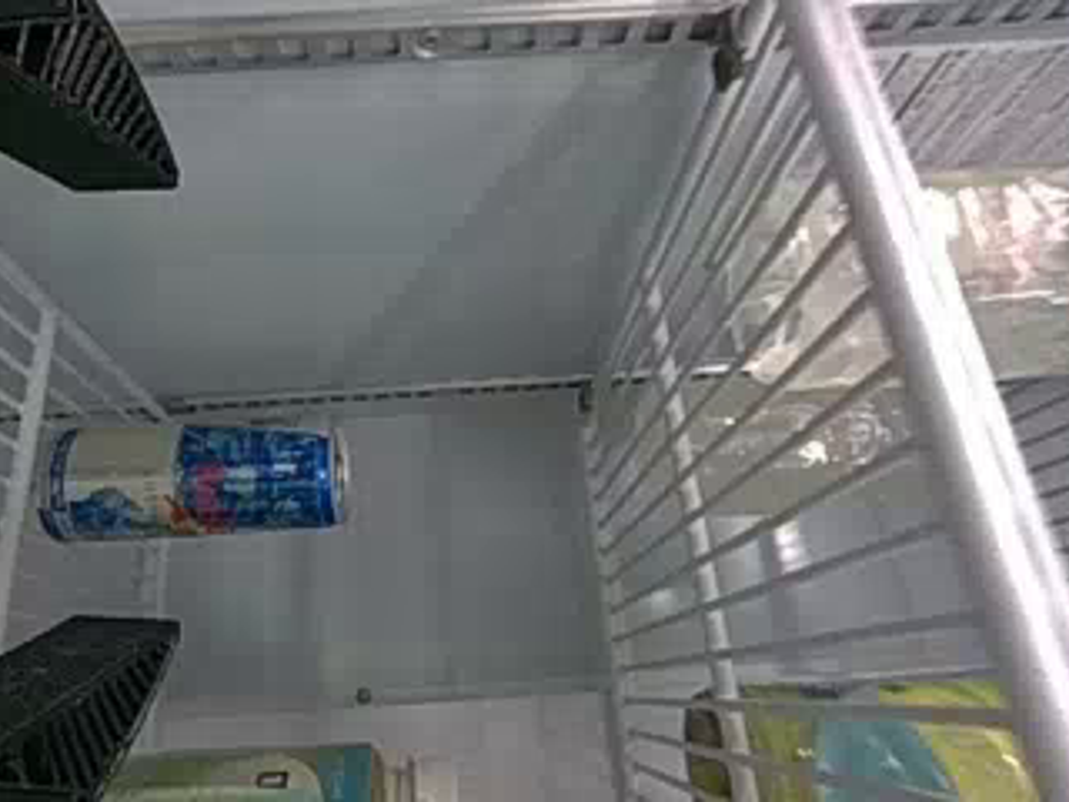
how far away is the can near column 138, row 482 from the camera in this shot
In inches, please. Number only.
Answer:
12.3
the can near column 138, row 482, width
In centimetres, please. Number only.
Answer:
4.7
